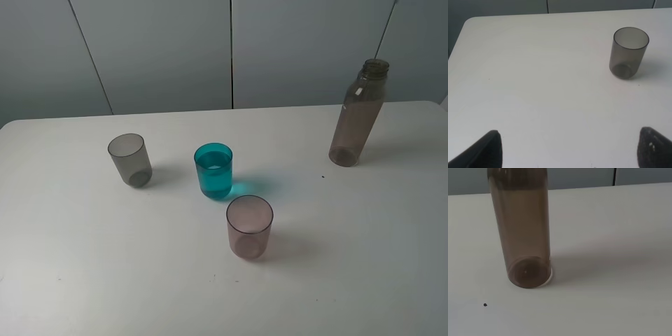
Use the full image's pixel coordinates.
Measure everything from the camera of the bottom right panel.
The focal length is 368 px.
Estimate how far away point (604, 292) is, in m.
0.477
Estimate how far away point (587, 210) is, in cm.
59.8
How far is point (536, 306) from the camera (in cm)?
47.2
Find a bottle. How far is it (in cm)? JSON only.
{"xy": [519, 221], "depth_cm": 40.5}
